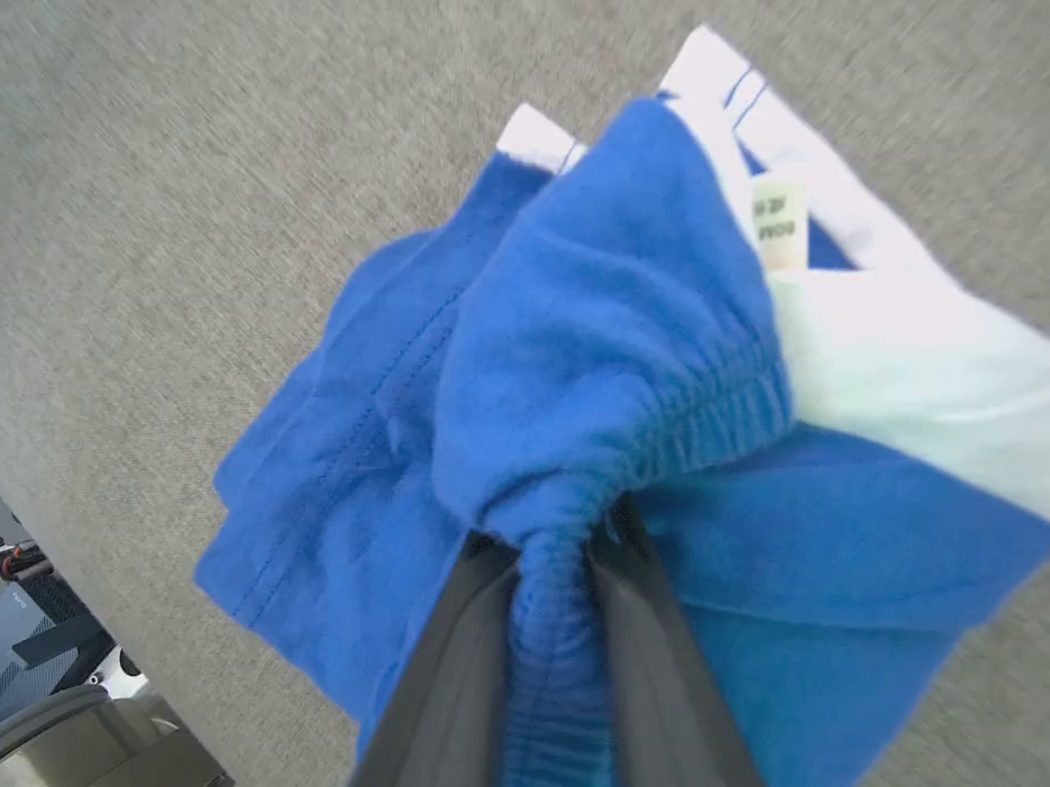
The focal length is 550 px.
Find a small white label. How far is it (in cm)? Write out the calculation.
Pixel: (778, 200)
Opposite edges: (776, 173), (784, 268)
Size in the image = sqrt((784 - 776)^2 + (268 - 173)^2) = 95 px
Real size: about 2.2 cm
Distance from the camera = focal length * real size / size in the image = 550 * 2.2 / 95 = 12.7 cm
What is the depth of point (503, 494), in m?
0.085
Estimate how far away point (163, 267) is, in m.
0.160
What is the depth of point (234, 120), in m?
0.153
